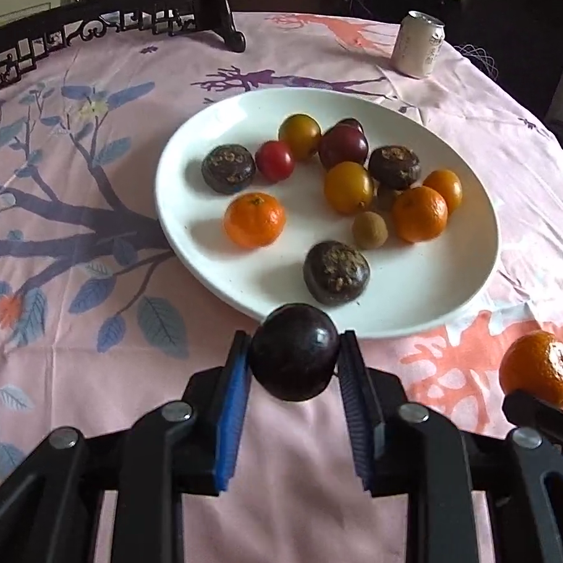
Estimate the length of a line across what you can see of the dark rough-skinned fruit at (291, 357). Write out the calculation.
Physical size: about 3.2 cm
Endpoints: (278, 398), (309, 305)
Size in the image = sqrt((309 - 278)^2 + (398 - 305)^2) = 98 px
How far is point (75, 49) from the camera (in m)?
0.43
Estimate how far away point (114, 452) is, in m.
0.07
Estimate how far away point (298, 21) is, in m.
0.58
